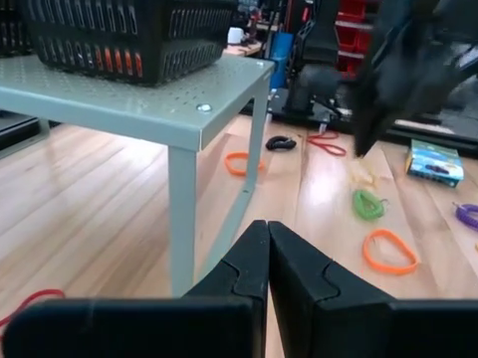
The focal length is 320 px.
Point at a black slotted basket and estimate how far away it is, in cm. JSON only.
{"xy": [141, 41], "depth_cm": 18.9}
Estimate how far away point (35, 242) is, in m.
0.29
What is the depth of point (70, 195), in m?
0.36
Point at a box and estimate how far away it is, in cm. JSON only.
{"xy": [433, 162], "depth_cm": 49.6}
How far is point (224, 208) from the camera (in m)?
0.37
